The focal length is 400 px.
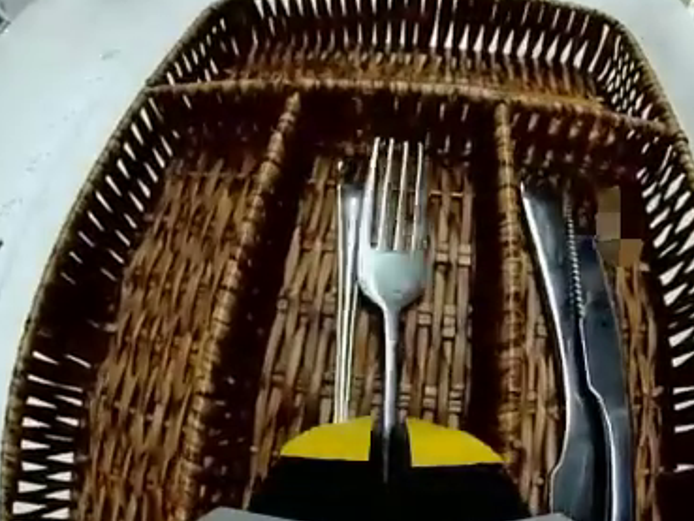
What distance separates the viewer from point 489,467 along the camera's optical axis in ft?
0.253

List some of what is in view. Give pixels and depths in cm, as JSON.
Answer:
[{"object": "brown woven wicker tray", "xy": [108, 209], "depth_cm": 15.7}, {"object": "slim polished steel fork", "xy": [392, 256], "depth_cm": 14.7}]

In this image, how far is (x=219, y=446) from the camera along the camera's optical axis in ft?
0.378

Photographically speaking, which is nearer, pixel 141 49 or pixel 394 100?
pixel 394 100

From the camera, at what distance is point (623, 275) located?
141mm

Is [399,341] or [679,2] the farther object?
[679,2]

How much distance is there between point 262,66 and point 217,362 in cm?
19.5

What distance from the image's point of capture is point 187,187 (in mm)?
192

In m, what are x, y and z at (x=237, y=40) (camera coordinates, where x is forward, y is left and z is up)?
(0.225, 0.076, 0.141)

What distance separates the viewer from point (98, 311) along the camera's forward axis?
0.516 feet

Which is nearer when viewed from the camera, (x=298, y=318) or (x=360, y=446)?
(x=360, y=446)

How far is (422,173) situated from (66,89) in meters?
0.347

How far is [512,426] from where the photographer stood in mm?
89

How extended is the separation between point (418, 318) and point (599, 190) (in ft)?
0.357

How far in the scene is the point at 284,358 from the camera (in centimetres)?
14.8

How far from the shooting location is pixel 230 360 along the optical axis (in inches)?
4.79

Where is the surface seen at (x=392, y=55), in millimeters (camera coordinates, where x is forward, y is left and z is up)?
(220, -25, 125)

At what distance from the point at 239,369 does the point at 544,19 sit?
9.28 inches
